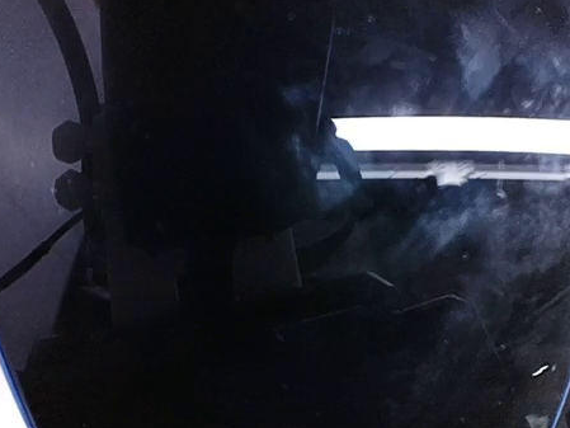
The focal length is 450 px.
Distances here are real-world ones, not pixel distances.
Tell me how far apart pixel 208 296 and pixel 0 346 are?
0.025m

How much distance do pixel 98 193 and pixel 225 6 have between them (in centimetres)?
2.0

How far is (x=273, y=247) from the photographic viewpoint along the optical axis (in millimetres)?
43

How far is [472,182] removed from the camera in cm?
4.4

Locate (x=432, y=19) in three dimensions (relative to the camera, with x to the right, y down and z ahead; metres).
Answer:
(0.014, -0.019, 0.039)

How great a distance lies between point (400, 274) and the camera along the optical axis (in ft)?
0.149

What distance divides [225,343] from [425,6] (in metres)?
0.039

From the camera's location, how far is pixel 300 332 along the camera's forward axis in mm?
46

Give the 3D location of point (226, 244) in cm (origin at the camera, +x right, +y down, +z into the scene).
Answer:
(-0.6, 0.3, 4.2)

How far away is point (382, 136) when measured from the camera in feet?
0.136

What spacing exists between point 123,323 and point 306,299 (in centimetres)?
1.9

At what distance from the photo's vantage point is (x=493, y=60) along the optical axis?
1.64 inches

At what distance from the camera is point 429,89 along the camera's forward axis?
0.135ft

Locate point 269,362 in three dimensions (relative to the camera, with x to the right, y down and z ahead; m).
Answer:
(-0.002, 0.016, 0.046)

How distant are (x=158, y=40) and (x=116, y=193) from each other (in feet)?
0.047

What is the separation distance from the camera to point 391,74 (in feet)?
0.132

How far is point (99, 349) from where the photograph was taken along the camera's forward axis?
0.044m

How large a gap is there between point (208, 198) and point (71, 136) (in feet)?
0.047
